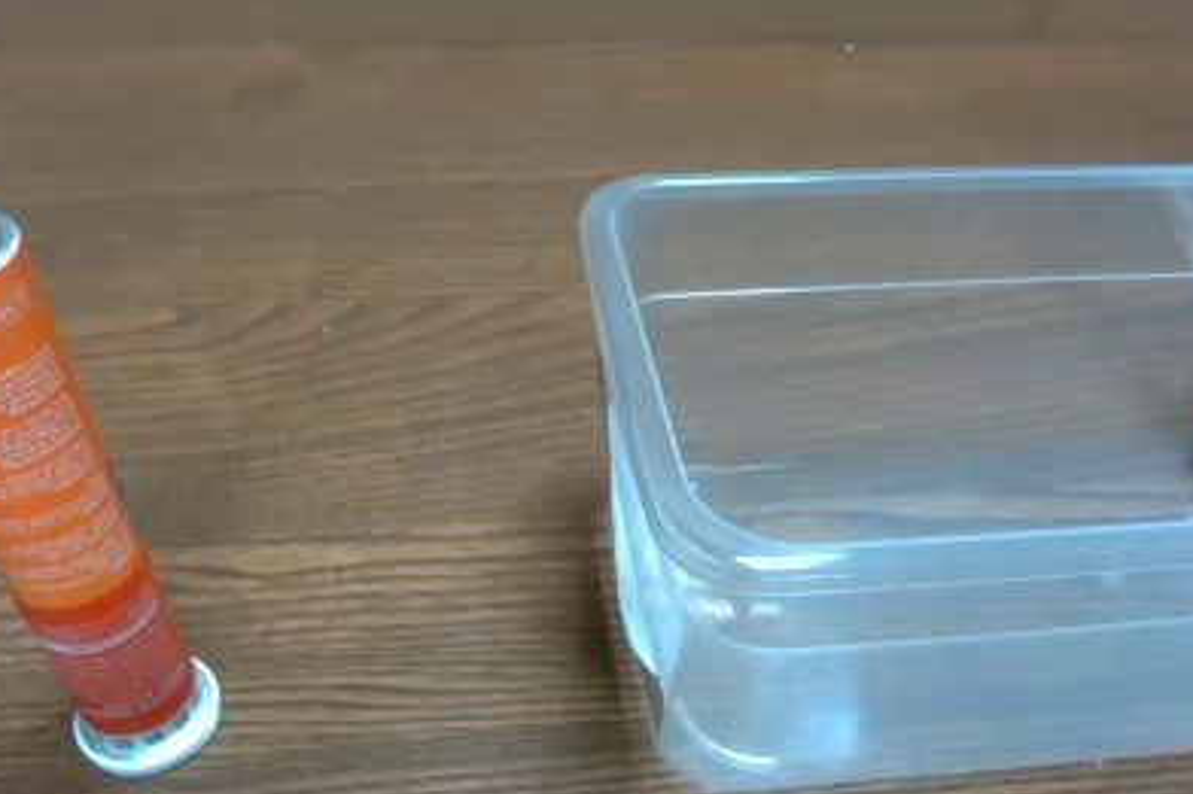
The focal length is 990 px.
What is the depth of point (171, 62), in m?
0.514
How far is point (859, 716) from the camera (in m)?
0.228
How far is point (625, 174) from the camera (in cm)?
45.5
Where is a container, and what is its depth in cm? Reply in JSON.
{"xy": [966, 576], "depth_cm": 18.1}
